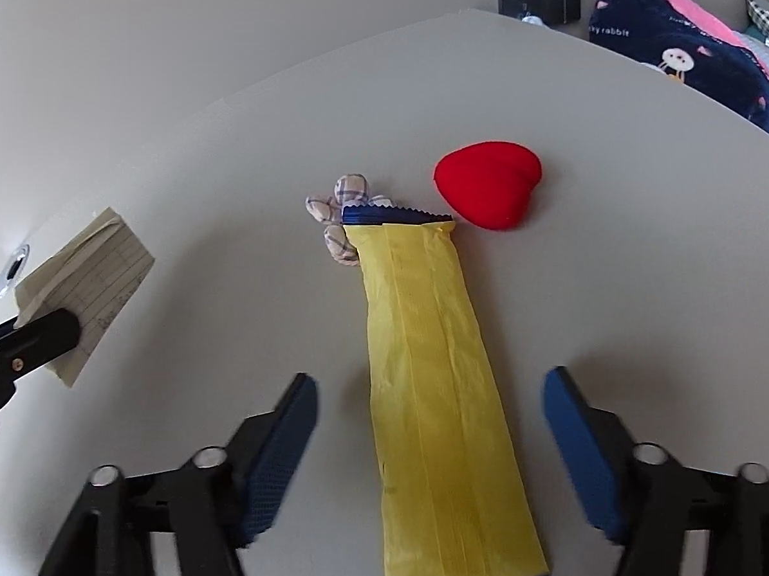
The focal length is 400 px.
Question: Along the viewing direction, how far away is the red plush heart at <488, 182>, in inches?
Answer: 6.2

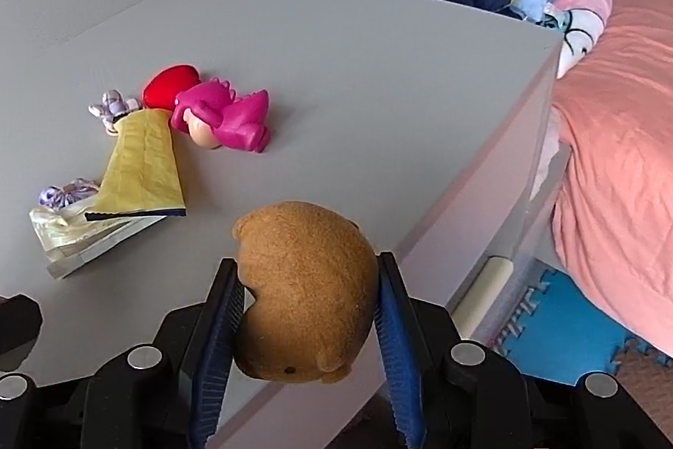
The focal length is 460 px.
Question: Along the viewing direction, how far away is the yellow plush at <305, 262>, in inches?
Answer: 4.0

